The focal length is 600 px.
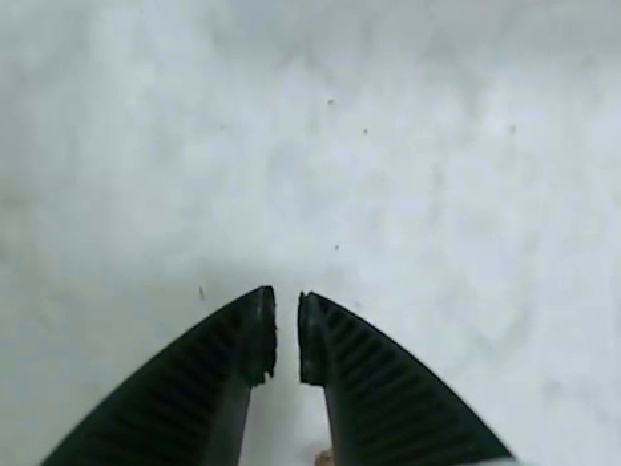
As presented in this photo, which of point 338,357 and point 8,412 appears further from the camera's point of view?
point 8,412

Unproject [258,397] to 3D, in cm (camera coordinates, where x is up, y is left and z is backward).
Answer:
(-3.7, 1.2, -13.6)

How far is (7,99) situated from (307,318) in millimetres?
92

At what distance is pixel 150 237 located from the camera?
0.463 ft

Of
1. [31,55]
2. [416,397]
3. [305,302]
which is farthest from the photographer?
[31,55]

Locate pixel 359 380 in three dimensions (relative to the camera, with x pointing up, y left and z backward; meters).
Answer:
(-0.025, -0.009, -0.103)

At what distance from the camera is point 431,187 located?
0.456 feet

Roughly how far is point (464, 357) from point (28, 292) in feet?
0.332

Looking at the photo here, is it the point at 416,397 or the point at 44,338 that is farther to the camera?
the point at 44,338

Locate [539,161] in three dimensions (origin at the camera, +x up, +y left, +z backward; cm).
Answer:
(1.7, -5.3, -13.8)

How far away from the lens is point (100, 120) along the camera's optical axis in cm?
14.5

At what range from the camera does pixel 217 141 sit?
14.3cm

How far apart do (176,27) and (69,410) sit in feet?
0.305

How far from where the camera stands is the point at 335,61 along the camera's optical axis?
0.143 meters

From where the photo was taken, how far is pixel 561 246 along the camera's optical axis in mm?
135

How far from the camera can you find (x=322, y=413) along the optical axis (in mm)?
134

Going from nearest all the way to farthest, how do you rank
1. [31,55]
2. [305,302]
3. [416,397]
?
[416,397]
[305,302]
[31,55]

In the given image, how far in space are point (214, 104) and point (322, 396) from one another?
7.3cm

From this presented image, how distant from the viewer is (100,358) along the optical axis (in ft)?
0.455

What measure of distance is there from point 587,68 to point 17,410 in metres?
0.153

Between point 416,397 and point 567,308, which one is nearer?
point 416,397

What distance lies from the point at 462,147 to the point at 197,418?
0.279 ft

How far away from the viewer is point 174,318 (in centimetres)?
13.9
